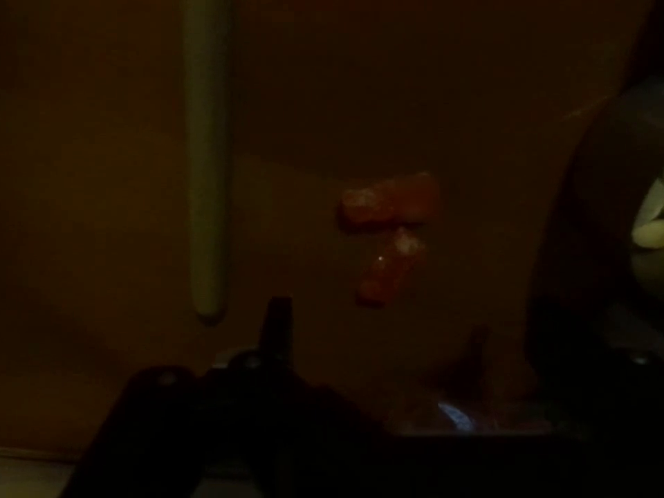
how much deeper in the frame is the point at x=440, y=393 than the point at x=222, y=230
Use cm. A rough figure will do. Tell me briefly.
Depth-wise, the point at x=440, y=393 exceeds the point at x=222, y=230 by 6 centimeters.

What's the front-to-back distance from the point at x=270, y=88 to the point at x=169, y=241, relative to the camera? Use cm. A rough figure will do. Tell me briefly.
The range offset of the point at x=169, y=241 beyond the point at x=270, y=88 is 2 centimeters.

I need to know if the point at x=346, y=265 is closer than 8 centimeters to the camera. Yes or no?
No.

